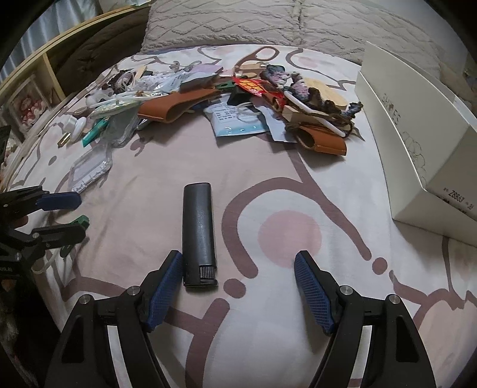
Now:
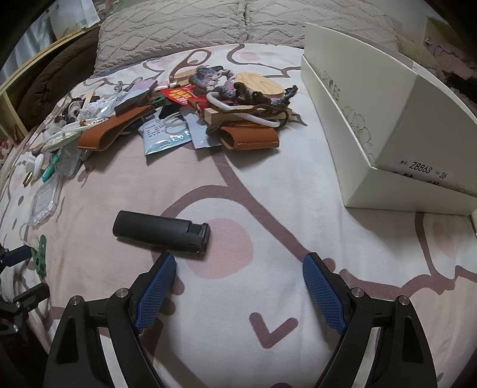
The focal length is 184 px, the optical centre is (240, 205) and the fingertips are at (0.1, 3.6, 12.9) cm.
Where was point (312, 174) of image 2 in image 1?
[370, 185]
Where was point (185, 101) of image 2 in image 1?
[258, 93]
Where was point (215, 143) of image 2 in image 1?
[292, 139]
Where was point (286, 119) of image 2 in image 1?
[349, 131]
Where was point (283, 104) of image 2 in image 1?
[349, 116]
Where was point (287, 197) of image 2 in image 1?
[352, 201]
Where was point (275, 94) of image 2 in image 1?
[340, 106]
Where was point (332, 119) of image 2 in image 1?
[389, 140]
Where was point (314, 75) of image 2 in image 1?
[374, 94]
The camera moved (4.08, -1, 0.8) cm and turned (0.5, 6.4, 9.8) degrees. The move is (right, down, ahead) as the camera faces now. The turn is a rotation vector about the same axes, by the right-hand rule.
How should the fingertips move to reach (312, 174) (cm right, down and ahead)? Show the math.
Match in image 1: (370, 185)
Lens distortion: too large to triangulate
Estimated depth ≈ 14.9 cm
Right of the camera ≈ 6.3 cm
Down from the camera ≈ -2.7 cm
Offset = (right, down, depth) - fingertips = (6.3, -2.7, 14.9) - (0.1, 3.6, 12.9) = (6.2, -6.3, 2.0) cm
Would the fingertips close on that exact spot? no
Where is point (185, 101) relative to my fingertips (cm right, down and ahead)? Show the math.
Match in image 1: (258, 93)
Lens distortion: too large to triangulate
Estimated depth ≈ 18.5 cm
Right of the camera ≈ -6.5 cm
Down from the camera ≈ -12.2 cm
Offset = (right, down, depth) - fingertips = (-6.5, -12.2, 18.5) - (0.1, 3.6, 12.9) = (-6.6, -15.8, 5.6) cm
Would the fingertips close on that exact spot? no
